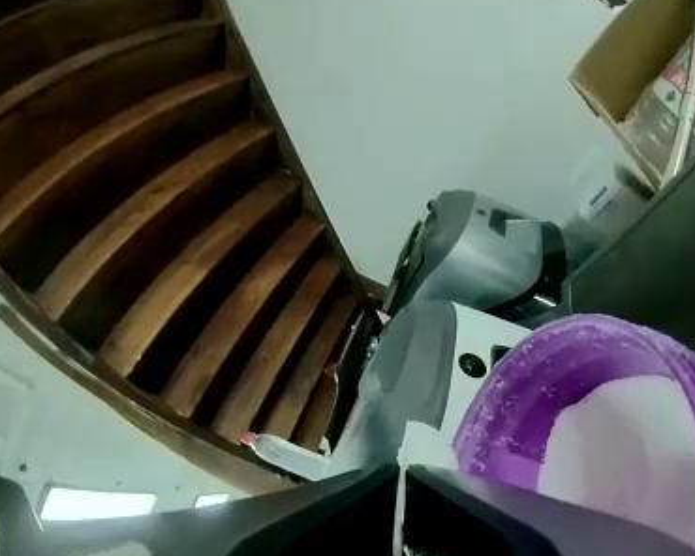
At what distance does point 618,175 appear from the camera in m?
0.558

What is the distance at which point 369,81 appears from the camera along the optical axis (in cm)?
107.4

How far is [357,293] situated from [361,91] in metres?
1.203

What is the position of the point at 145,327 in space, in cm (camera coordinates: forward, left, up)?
(87.9, 68.1, -14.2)

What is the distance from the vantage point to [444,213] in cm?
91.1

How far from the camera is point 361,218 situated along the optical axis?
1530 mm

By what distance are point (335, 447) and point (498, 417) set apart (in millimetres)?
449

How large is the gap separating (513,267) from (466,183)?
0.535m

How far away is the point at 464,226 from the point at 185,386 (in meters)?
1.148

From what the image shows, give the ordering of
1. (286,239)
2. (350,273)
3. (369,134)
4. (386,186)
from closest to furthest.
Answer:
1. (369,134)
2. (386,186)
3. (286,239)
4. (350,273)

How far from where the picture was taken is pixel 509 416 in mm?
152

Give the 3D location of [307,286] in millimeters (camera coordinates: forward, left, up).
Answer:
(1619, 227, -45)

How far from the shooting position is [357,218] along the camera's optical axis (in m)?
1.540

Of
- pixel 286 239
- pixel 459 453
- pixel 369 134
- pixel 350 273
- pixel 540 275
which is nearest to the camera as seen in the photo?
pixel 459 453

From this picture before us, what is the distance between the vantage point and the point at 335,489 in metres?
0.079

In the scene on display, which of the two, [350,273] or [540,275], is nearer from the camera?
[540,275]

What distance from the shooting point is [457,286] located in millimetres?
872

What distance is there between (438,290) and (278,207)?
2.899ft

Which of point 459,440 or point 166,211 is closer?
point 459,440

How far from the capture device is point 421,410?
361 millimetres

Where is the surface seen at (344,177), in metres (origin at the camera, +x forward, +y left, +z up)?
(1.406, 0.022, 0.494)

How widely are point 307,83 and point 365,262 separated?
982mm
